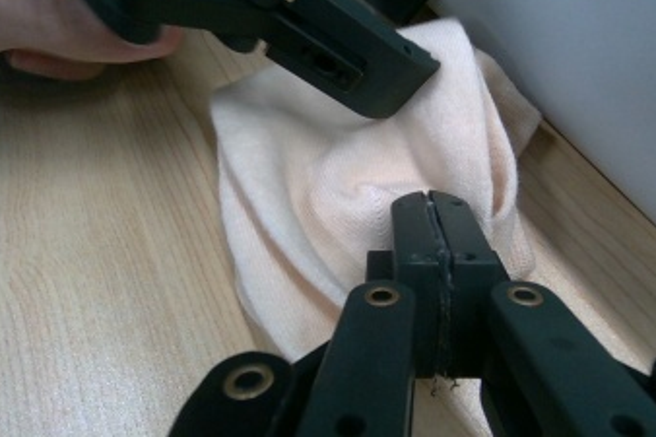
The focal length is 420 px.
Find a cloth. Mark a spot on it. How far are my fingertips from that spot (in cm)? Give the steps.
Where the fingertips would meet: at (422, 228), depth ≈ 11.2 cm
Cloth: at (319, 164), depth ≈ 11.8 cm
Forward = object depth − fingertip depth = 11.8 − 11.2 = 0.6 cm
Right of the fingertips ≈ -2.8 cm
Down from the fingertips ≈ -1.8 cm
Straight-line distance = √(forward² + right² + down²) = √(0.6² + (-2.8)² + (-1.8)²) = 3.4 cm
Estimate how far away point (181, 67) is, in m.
0.17
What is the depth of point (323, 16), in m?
0.09
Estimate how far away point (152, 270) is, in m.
0.12
